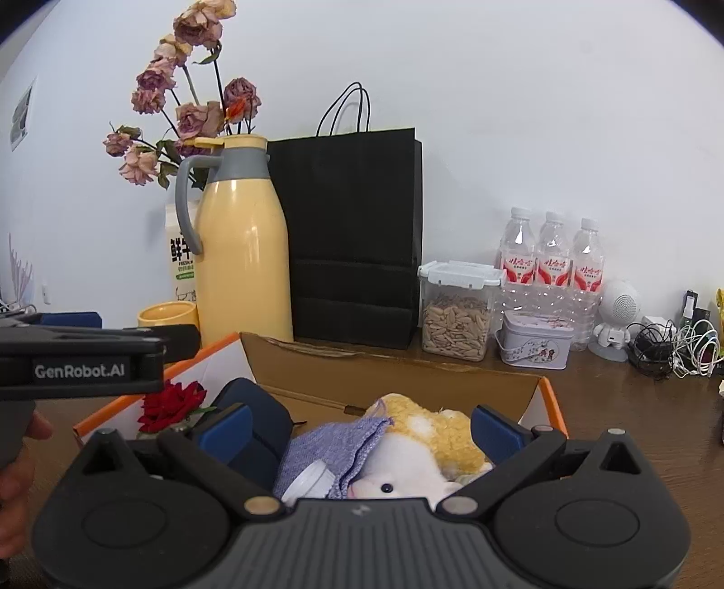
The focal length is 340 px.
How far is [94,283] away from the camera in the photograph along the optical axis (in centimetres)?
87.0

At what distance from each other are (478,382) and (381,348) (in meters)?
0.240

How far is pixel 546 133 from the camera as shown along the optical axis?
0.442 m

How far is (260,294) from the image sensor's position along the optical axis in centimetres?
42.2

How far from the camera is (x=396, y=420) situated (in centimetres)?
22.0

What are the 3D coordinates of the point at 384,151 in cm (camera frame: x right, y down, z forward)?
(3.1, -24.8, 43.0)

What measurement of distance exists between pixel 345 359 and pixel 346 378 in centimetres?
2.1

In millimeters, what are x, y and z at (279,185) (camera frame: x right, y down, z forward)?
(-137, -231, 506)

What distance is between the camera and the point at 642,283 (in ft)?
1.530

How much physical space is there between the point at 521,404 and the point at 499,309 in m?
0.223

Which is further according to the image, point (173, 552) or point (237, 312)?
point (237, 312)

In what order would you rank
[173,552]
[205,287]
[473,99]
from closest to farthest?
[173,552]
[205,287]
[473,99]

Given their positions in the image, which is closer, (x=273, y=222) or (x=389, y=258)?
(x=273, y=222)

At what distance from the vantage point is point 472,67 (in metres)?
0.434

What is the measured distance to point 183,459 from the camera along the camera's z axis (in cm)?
6.8

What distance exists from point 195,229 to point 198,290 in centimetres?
8.6

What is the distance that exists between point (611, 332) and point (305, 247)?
1.791 feet

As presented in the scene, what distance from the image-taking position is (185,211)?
34.6cm

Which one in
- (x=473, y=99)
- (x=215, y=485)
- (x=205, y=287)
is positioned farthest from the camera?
(x=473, y=99)

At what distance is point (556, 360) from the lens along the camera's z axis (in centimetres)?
43.7

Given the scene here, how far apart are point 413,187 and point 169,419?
400 mm

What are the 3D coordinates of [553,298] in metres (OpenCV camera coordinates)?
(0.310, -0.046, 0.486)

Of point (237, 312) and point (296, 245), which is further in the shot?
point (296, 245)
